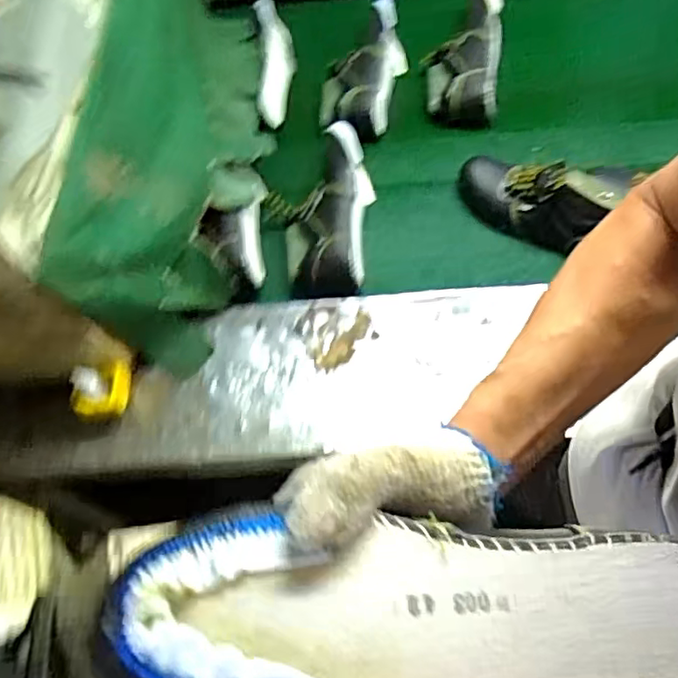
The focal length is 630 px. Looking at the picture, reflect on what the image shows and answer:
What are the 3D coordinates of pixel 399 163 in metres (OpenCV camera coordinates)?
(0.112, -0.317, 1.110)

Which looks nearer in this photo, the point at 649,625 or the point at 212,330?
the point at 649,625

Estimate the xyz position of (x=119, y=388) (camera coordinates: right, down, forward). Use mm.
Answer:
(-287, 65, 853)

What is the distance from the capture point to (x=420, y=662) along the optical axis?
0.243 m

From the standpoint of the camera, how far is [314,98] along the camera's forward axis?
117.5cm

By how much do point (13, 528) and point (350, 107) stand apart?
2.708ft

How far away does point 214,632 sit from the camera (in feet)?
0.812

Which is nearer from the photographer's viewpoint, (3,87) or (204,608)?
(204,608)

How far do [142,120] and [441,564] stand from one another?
0.863 metres

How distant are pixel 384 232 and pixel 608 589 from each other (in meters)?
0.828

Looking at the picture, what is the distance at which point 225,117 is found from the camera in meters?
1.050

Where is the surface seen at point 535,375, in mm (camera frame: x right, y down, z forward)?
(115, 21, 355)

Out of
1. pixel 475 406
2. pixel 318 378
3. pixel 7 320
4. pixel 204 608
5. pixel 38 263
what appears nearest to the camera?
pixel 204 608

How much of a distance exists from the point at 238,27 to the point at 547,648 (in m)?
1.151

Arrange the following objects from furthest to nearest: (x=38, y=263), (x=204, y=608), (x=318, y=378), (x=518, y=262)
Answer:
(x=518, y=262) → (x=318, y=378) → (x=38, y=263) → (x=204, y=608)

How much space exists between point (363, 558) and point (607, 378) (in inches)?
8.18

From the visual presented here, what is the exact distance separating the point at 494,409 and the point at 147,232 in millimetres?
631

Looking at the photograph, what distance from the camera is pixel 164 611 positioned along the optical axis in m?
0.247

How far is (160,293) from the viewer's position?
34.27 inches

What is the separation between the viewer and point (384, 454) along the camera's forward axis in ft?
0.937

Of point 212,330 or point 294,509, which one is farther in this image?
point 212,330

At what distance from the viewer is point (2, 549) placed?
2.781 ft

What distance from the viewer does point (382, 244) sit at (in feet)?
3.402
